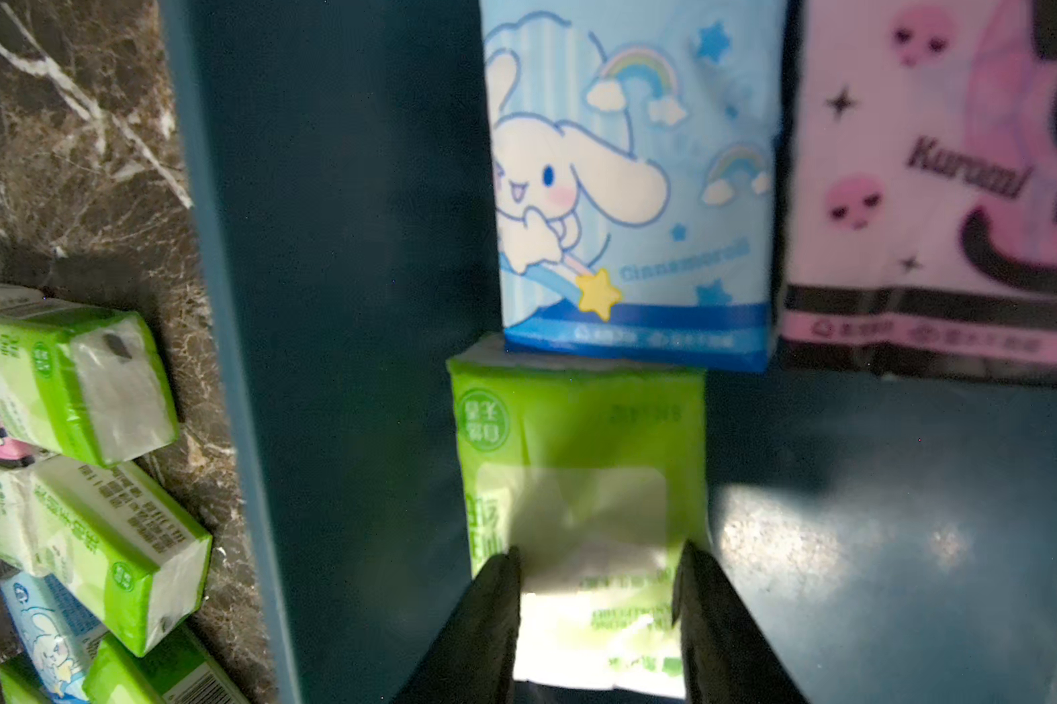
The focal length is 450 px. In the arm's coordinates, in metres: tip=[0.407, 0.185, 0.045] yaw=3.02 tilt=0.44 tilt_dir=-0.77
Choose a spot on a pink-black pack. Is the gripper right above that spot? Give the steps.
Pink-black pack: at (1002, 143)
Where the gripper would land: (596, 570)
Error right in the picture ≈ 0.056 m
Error up in the picture ≈ 0.077 m
Picture right, in the arm's axes = (cos(yaw), sin(yaw)) = (cos(3.02), sin(3.02)) = (-0.993, 0.121)
Picture up, in the arm's axes = (-sin(yaw), cos(yaw)) = (-0.121, -0.993)
Move = error right * picture right + error up * picture up = 0.056 * (-0.993, 0.121) + 0.077 * (-0.121, -0.993) = (-0.065, -0.070) m
Target = tip + move = (0.407, 0.185) + (-0.065, -0.070) = (0.342, 0.115) m
Length of the move = sqrt((-0.065)^2 + (-0.070)^2) = 0.096 m
Lined up (within 0.02 m)? 0.096 >= 0.02, so no
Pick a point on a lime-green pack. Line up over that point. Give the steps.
Lime-green pack: at (575, 444)
Where the gripper would land: (596, 570)
Error right in the picture ≈ -0.003 m
Error up in the picture ≈ 0.029 m
Picture right, in the arm's axes = (cos(yaw), sin(yaw)) = (cos(3.02), sin(3.02)) = (-0.993, 0.121)
Picture up, in the arm's axes = (-sin(yaw), cos(yaw)) = (-0.121, -0.993)
Move = error right * picture right + error up * picture up = -0.003 * (-0.993, 0.121) + 0.029 * (-0.121, -0.993) = (-0.001, -0.029) m
Target = tip + move = (0.407, 0.185) + (-0.001, -0.029) = (0.406, 0.156) m
Length of the move = sqrt((-0.001)^2 + (-0.029)^2) = 0.029 m
Lined up already (within 0.02 m)? 0.029 >= 0.02, so no
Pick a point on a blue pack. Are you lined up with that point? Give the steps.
Blue pack: at (624, 143)
Where the gripper would land: (596, 570)
Error right in the picture ≈ 0.005 m
Error up in the picture ≈ 0.079 m
Picture right, in the arm's axes = (cos(yaw), sin(yaw)) = (cos(3.02), sin(3.02)) = (-0.993, 0.121)
Picture up, in the arm's axes = (-sin(yaw), cos(yaw)) = (-0.121, -0.993)
Move = error right * picture right + error up * picture up = 0.005 * (-0.993, 0.121) + 0.079 * (-0.121, -0.993) = (-0.015, -0.078) m
Target = tip + move = (0.407, 0.185) + (-0.015, -0.078) = (0.392, 0.107) m
Length of the move = sqrt((-0.015)^2 + (-0.078)^2) = 0.079 m
Lined up (within 0.02 m)? 0.079 >= 0.02, so no
